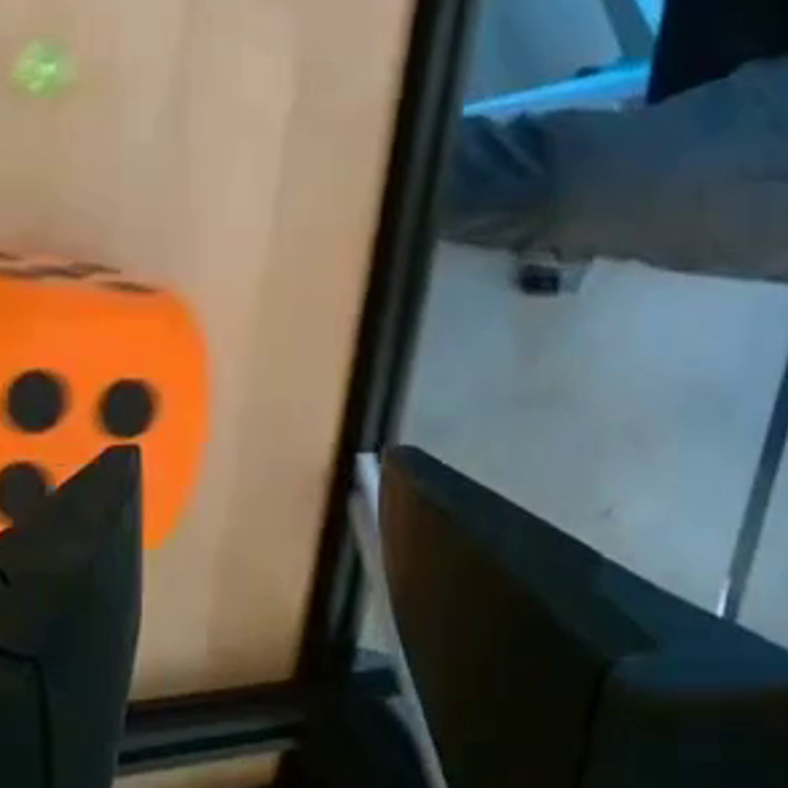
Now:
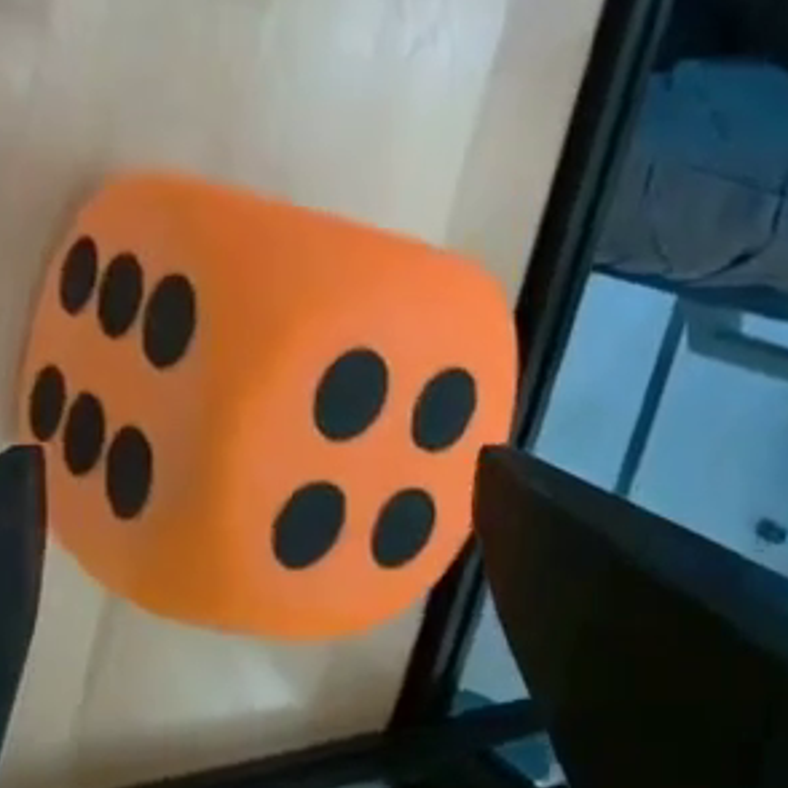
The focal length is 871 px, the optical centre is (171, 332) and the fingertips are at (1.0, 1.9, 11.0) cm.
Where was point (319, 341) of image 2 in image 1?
out of view
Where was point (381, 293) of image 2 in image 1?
[54, 330]
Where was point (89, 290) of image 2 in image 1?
out of view
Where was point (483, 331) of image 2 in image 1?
[159, 350]
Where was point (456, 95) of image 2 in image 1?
[250, 154]
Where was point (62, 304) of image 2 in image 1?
out of view
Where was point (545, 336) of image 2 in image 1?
[398, 349]
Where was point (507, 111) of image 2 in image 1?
[319, 164]
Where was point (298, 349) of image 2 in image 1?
out of view
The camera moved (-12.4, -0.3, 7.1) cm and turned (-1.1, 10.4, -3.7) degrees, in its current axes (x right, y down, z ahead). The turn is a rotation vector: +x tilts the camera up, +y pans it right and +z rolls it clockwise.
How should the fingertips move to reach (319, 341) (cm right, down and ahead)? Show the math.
In image 1: out of view, so can't triangulate
Depth ≈ 15.5 cm
Right of the camera = (x - centre x) × depth / focal length = (319 - 171) × 15.5 / 871 = 2.6 cm
Down from the camera = (y - centre y) × depth / focal length = (341 - 332) × 15.5 / 871 = 0.2 cm
From the fingertips = (right, down, depth) - fingertips = (2.6, 0.2, 15.5) - (1.0, 1.9, 11.0) = (1.6, -1.7, 4.5) cm
Between the fingers? no
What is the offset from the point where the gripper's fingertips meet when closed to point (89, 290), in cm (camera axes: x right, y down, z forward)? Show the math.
In image 1: out of view, so can't triangulate
Depth ≈ 20.9 cm
Right of the camera = (x - centre x) × depth / focal length = (89 - 171) × 20.9 / 871 = -2.0 cm
Down from the camera = (y - centre y) × depth / focal length = (290 - 332) × 20.9 / 871 = -1.0 cm
From the fingertips = (right, down, depth) - fingertips = (-2.0, -1.0, 20.9) - (1.0, 1.9, 11.0) = (-3.0, -2.9, 9.9) cm
Between the fingers? no
